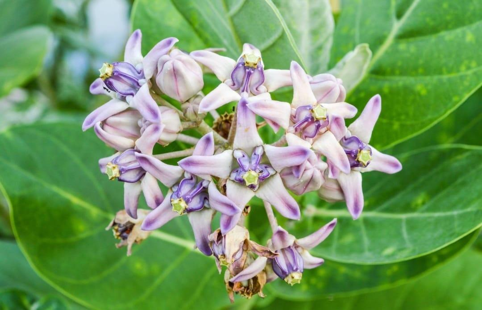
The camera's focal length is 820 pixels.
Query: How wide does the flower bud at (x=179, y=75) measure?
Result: about 1.4 cm
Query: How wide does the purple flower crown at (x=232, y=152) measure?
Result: about 8.4 cm
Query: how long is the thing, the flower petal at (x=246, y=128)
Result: about 1.6 cm
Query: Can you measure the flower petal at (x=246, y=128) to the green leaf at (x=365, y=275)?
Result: about 11.9 cm
